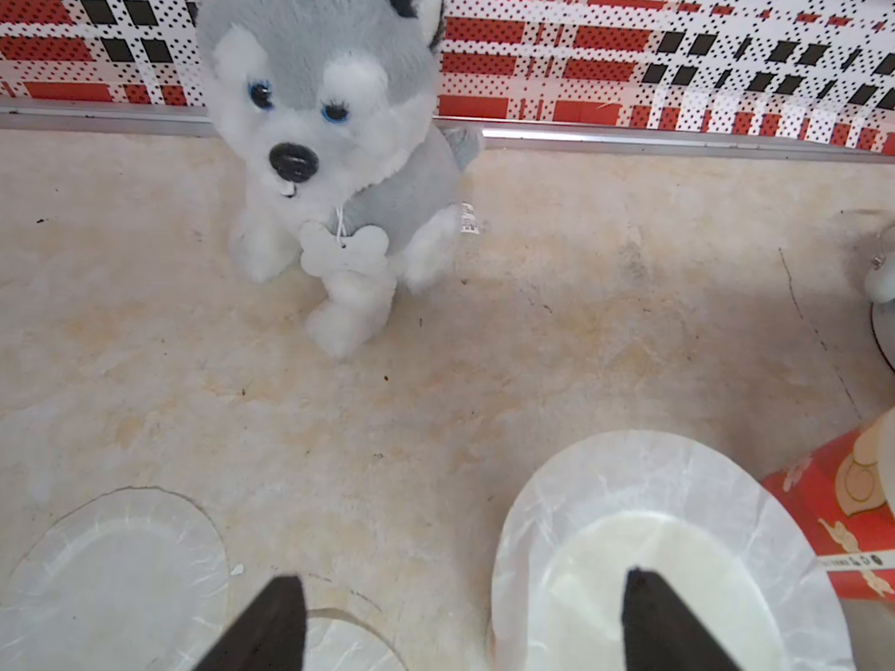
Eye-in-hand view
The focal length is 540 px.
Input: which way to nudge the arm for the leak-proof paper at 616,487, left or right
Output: Right.
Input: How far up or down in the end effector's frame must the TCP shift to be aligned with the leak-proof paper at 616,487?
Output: Down: 5.4 centimetres.
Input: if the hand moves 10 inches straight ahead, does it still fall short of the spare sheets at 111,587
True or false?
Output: False.
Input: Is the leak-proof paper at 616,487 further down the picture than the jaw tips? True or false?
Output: False.
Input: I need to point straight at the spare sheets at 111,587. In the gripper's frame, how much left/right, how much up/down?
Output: Left: 19.8 centimetres and down: 18.6 centimetres.
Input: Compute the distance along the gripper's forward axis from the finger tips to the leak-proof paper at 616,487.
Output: Around 7.9 centimetres.
